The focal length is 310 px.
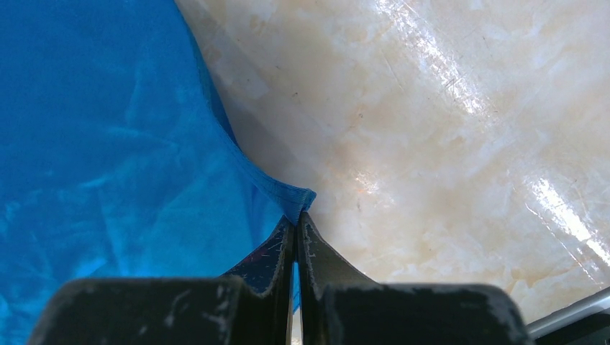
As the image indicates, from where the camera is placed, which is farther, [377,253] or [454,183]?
[377,253]

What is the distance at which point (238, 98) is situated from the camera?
0.562 ft

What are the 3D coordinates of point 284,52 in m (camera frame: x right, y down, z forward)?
(-0.011, -0.063, 0.160)

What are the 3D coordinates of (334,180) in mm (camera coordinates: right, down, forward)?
(17, 3, 185)

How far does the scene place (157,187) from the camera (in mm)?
200

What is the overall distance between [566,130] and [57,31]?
0.275 meters

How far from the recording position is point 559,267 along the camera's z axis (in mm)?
194

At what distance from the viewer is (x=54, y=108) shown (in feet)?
0.604

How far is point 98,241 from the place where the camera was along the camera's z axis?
0.734 feet

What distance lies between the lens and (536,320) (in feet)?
0.697

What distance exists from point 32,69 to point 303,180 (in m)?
0.167

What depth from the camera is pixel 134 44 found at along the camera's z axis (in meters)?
0.164

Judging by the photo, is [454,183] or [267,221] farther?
[267,221]

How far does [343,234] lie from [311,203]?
3.2 cm

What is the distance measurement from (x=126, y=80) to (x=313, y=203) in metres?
0.128

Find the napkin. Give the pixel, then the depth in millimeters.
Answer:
(108, 144), 191 millimeters

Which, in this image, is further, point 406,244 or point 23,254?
point 23,254

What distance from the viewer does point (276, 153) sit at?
18.2 cm
